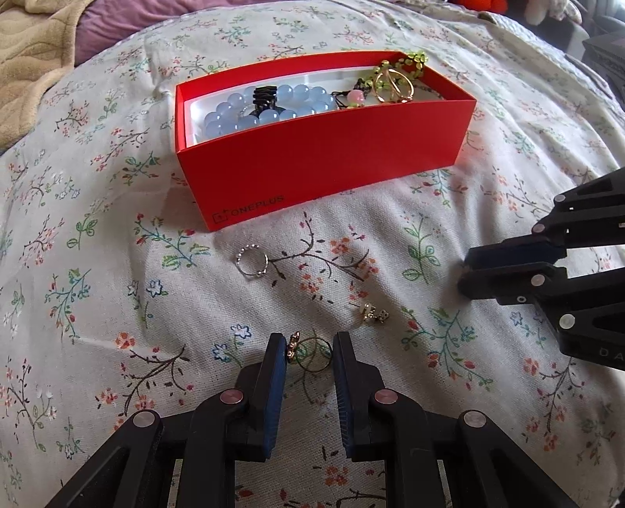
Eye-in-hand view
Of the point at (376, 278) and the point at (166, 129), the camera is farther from the point at (166, 129).
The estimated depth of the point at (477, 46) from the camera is 317 millimeters.
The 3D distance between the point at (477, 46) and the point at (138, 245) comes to 546 millimeters.
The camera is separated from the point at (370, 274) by 143 millimeters.
